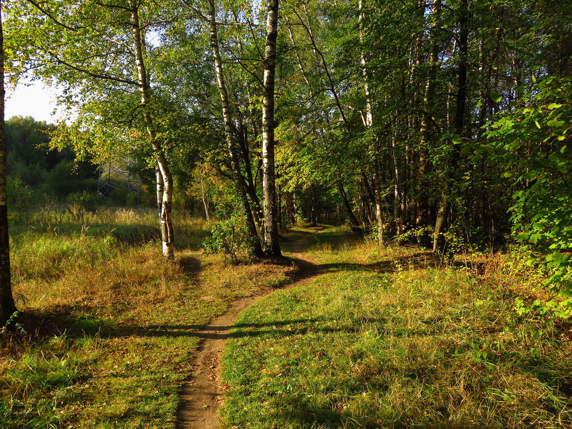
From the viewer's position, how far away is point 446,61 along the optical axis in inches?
292

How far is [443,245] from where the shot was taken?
9.08 meters

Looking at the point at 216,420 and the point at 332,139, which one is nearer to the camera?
the point at 216,420

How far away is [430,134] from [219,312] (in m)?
8.90

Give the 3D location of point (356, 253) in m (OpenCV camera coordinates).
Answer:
(3.23, 1.81, 12.43)

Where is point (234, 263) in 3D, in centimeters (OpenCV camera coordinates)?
(-198, 188, 1003)

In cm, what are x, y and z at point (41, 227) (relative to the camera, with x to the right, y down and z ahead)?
(-1043, 56, 1088)

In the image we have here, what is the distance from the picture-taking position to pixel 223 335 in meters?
5.43

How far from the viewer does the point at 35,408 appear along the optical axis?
10.5ft

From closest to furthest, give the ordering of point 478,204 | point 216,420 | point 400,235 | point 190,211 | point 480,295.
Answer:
point 216,420 < point 480,295 < point 400,235 < point 478,204 < point 190,211

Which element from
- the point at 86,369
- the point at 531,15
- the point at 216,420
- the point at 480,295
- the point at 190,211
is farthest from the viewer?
the point at 190,211

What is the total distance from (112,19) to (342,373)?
12.3m

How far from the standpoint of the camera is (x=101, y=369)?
403 centimetres

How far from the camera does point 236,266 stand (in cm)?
983

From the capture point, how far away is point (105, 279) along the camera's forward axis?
7398mm

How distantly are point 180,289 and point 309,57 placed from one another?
56.1ft

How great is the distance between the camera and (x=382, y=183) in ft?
49.9

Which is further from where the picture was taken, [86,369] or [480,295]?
[480,295]

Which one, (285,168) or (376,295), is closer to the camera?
(376,295)

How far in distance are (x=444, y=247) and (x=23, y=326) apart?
435 inches

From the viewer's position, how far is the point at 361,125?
13.7 meters

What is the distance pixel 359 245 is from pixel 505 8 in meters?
10.4

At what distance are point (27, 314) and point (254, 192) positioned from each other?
9613 millimetres
